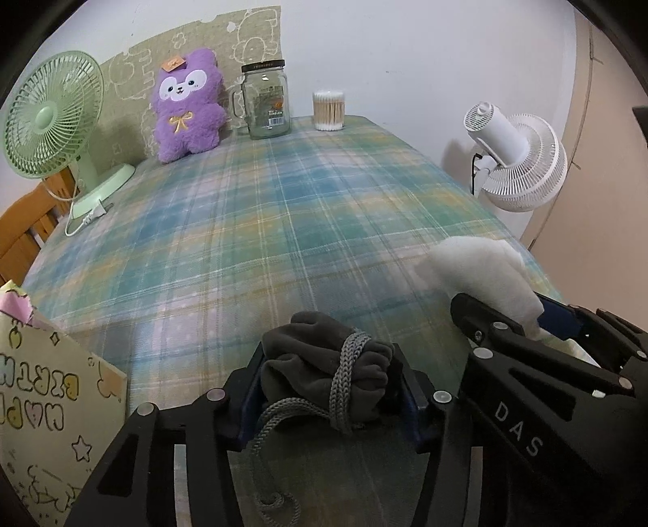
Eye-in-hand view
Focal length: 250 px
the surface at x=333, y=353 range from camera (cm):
9.2
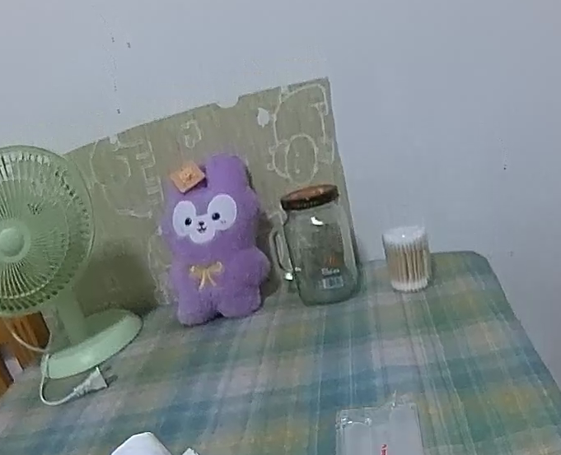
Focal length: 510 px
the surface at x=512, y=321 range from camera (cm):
49.4
